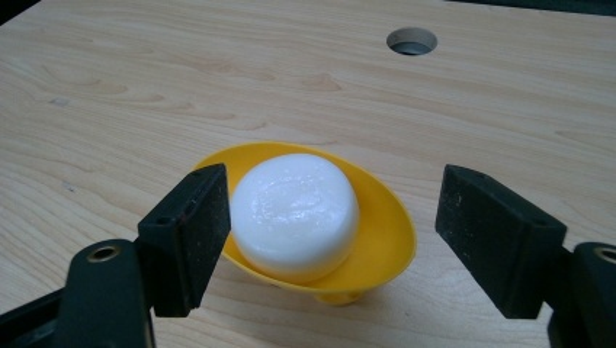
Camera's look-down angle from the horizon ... 55 degrees
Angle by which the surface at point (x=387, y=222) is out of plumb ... 43 degrees
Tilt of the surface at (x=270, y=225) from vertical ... 88 degrees
